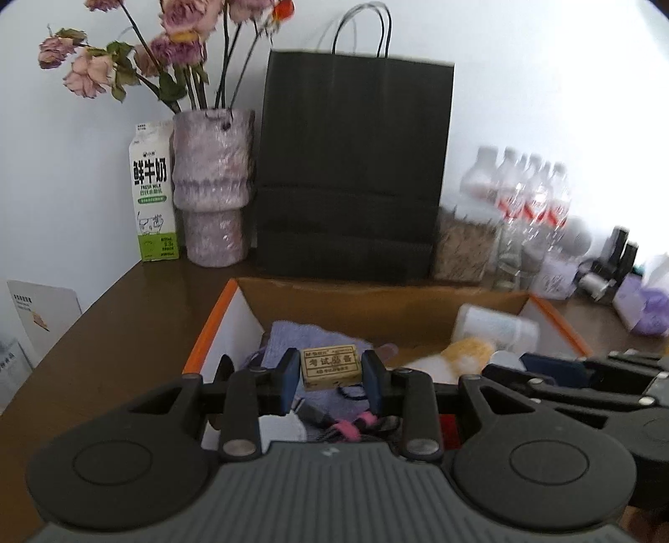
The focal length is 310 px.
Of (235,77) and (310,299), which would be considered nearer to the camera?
(310,299)

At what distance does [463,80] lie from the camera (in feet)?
1.376

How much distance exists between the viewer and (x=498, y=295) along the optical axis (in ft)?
0.997

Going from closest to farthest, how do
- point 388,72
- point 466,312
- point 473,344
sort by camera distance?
point 473,344
point 466,312
point 388,72

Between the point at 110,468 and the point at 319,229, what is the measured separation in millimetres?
413

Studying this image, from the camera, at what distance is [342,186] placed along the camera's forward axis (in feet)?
1.352

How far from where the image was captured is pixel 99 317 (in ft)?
1.066

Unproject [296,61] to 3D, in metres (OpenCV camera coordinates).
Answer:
(-0.047, -0.293, 0.342)

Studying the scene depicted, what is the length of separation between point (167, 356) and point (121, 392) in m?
0.066

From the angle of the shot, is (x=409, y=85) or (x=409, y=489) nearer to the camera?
(x=409, y=489)

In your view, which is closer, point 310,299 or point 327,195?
point 310,299

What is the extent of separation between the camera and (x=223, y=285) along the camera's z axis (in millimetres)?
423

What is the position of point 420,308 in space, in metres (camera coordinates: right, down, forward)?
(0.090, 0.029, 0.307)

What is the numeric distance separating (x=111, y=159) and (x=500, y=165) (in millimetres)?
747

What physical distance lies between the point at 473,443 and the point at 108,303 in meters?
0.454

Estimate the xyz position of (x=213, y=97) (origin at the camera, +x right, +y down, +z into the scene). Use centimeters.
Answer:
(-17.0, -26.4, 37.2)

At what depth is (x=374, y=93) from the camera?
0.356 metres

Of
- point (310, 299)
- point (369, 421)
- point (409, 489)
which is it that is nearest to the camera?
point (409, 489)

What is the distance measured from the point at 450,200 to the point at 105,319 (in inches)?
20.32

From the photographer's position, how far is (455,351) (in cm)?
23.7

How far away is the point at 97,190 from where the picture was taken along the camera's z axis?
51.3cm

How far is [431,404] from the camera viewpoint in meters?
0.078

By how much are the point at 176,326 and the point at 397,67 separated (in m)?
0.430
